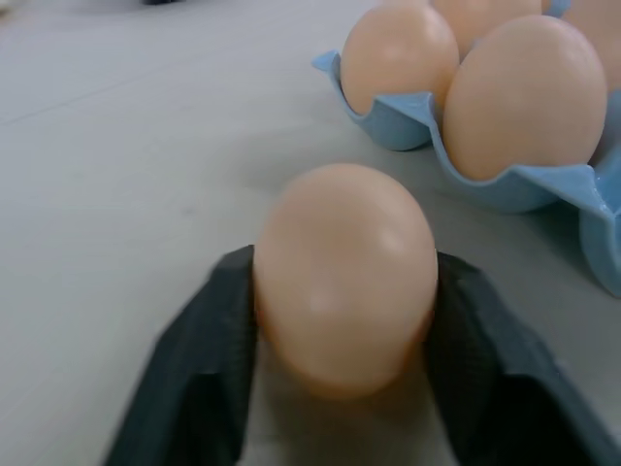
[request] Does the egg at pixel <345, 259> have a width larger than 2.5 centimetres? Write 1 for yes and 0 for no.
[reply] 1
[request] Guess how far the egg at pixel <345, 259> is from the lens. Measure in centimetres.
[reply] Approx. 7 centimetres.
